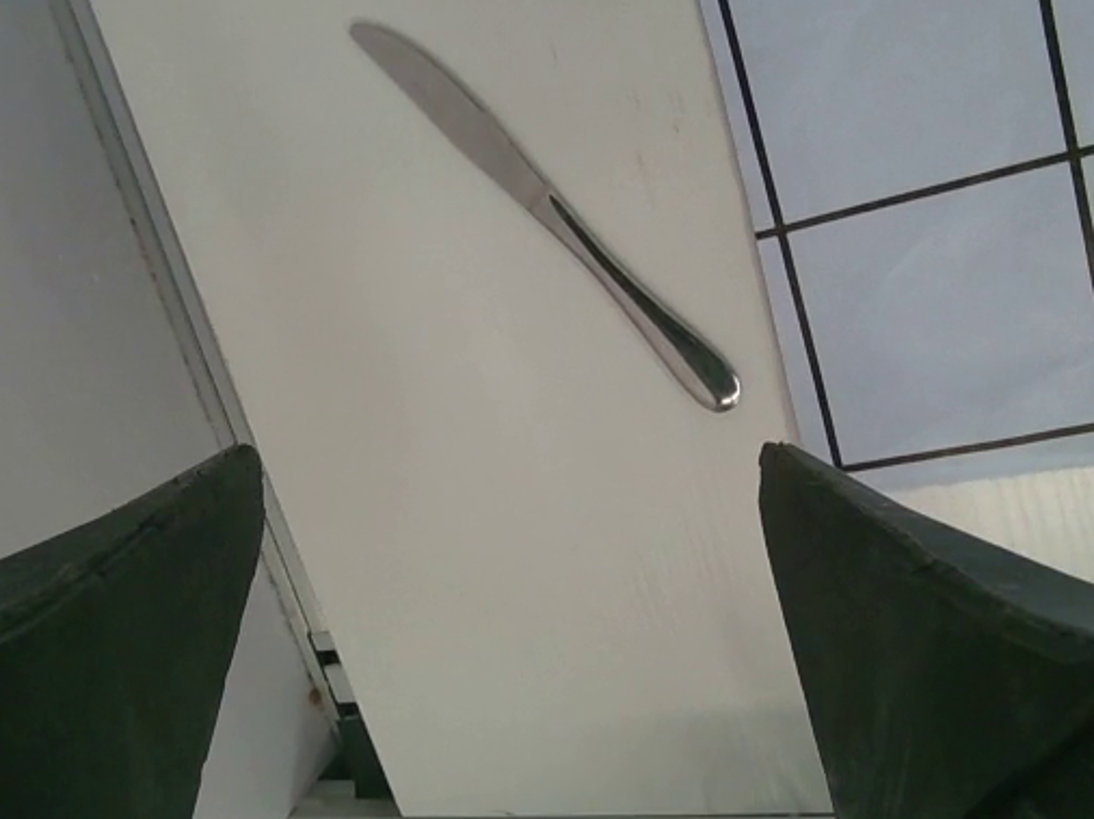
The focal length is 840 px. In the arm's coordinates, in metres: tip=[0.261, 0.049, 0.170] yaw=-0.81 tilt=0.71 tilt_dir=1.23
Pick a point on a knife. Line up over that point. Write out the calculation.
Knife: at (459, 115)
Where the gripper would land: (676, 304)
Gap right in the picture ~ -0.079 m
Gap up in the picture ~ 0.064 m
Picture right, in the arm's axes = (cos(yaw), sin(yaw)) = (cos(-0.81), sin(-0.81)) = (0.689, -0.724)
Picture up, in the arm's axes = (-sin(yaw), cos(yaw)) = (0.724, 0.689)
Move = gap right * picture right + gap up * picture up = -0.079 * (0.689, -0.724) + 0.064 * (0.724, 0.689) = (-0.008, 0.101) m
Goal = tip + move = (0.261, 0.049) + (-0.008, 0.101) = (0.253, 0.150) m
Distance to move = sqrt((-0.008)**2 + 0.101**2) = 0.101 m
Lined up before moving (within 0.02 m)? 0.101 >= 0.02, so no
